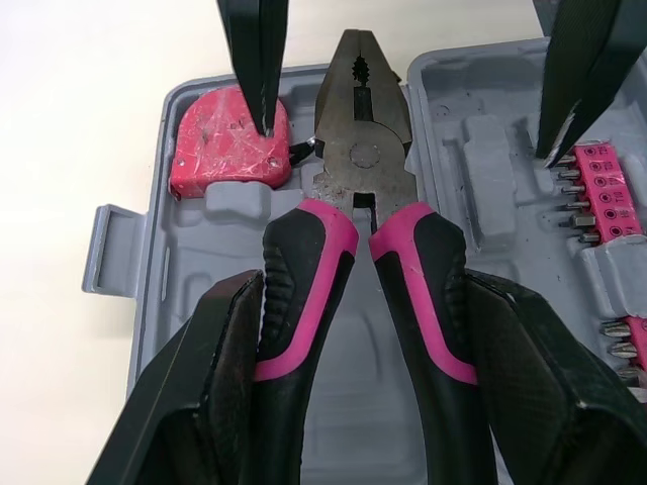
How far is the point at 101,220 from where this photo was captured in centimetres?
16.8

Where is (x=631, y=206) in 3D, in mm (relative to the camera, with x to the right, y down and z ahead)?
(127, -16, 164)

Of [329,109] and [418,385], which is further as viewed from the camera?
[329,109]

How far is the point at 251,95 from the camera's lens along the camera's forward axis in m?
0.101

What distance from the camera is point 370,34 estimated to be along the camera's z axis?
115 millimetres

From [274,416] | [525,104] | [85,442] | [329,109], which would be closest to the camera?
[274,416]

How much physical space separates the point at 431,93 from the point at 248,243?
0.119 meters

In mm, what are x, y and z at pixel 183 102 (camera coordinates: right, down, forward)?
(-77, -77, 217)

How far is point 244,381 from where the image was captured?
0.248 feet

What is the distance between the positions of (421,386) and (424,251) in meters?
0.028

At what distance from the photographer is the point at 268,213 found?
0.190 m

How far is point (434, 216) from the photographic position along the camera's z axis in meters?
0.090

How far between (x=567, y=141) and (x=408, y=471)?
4.87 inches

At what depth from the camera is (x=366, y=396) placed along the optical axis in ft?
0.526

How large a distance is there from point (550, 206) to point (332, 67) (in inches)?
4.84

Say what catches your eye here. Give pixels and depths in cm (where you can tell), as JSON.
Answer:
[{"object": "pliers", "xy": [354, 161], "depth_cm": 10.1}, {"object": "open tool case", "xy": [192, 294]}]

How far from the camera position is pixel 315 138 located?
0.104 m

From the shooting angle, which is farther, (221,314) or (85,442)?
(85,442)
